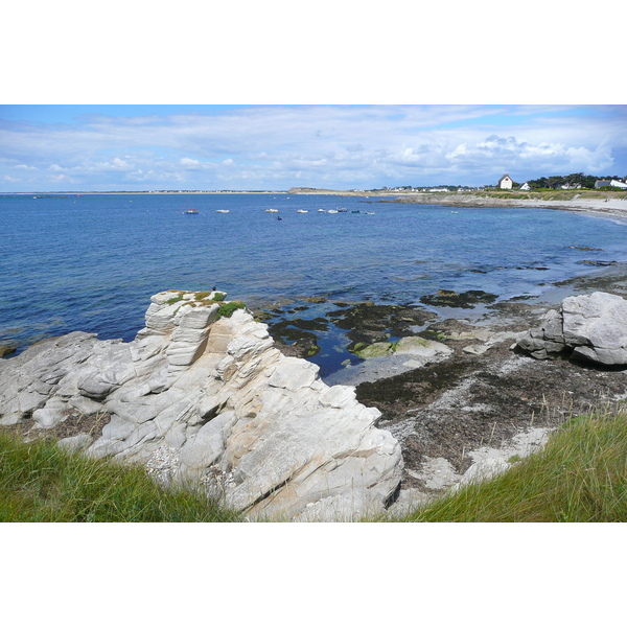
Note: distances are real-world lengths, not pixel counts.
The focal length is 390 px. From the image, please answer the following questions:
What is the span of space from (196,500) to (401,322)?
2180cm

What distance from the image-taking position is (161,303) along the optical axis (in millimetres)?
16859

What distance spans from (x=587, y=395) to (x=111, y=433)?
1694 centimetres

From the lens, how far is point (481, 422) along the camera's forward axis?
1316 centimetres

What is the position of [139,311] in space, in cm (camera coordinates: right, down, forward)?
(-1209, -11, 2719)

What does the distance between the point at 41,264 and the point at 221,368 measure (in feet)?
123

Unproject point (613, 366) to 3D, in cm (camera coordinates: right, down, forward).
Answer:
(1226, 215, 1596)

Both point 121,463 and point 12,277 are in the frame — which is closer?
point 121,463

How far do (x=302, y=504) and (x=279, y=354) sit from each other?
670 centimetres

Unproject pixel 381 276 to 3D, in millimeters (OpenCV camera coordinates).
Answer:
(6681, -3621, 38188)

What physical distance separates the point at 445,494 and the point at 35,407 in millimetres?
16760

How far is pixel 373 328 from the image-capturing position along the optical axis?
24.2m

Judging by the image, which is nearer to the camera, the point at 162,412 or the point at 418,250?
the point at 162,412

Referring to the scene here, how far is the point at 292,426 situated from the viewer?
1054 centimetres

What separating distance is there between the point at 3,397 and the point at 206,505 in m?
16.5

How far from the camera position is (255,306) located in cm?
2852

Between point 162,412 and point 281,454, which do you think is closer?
point 281,454

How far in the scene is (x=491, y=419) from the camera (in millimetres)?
13352

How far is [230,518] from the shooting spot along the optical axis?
4402 millimetres

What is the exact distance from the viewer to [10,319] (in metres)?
25.5

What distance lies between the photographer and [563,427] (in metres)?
8.13

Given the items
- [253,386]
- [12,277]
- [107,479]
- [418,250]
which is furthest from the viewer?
[418,250]

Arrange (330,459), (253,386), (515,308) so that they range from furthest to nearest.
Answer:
(515,308), (253,386), (330,459)
